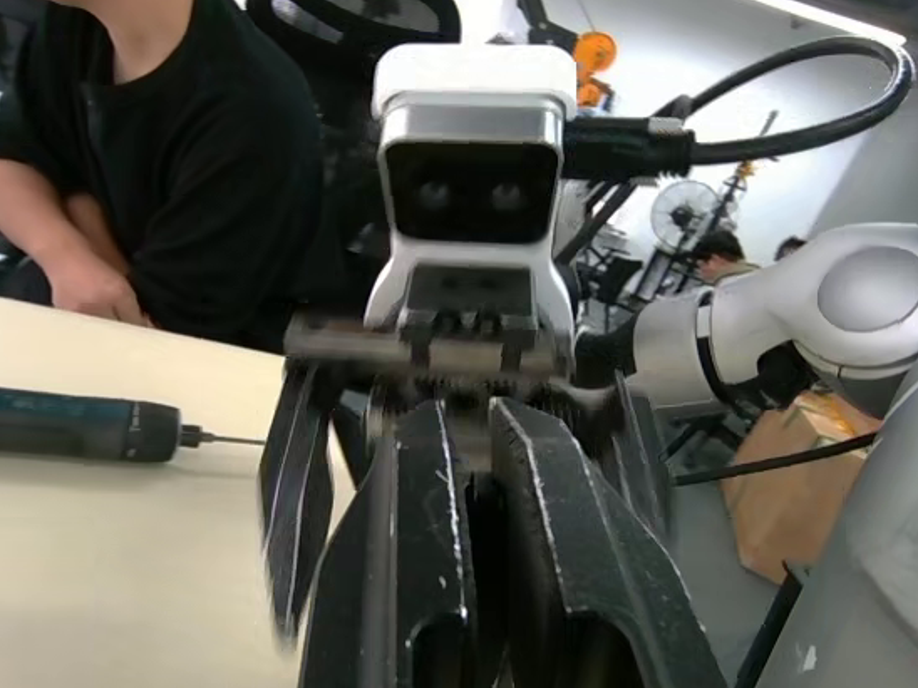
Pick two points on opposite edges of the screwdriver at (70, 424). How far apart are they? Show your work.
True span ≈ 3.5 cm
Endpoints: (68, 456), (73, 398)
Span in pixels = √((73 - 68)² + (456 - 398)²) = 58 px
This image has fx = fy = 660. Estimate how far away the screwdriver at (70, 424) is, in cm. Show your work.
Distance from the camera = focal length × true span / span in pixels = 660 × 3.5 / 58 = 39.8 cm
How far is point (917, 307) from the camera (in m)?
0.264
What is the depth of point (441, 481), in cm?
6.9
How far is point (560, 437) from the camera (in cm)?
7.8
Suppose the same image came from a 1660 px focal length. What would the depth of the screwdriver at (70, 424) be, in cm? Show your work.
Distance from the camera = focal length × true span / span in pixels = 1660 × 3.5 / 58 = 100.2 cm
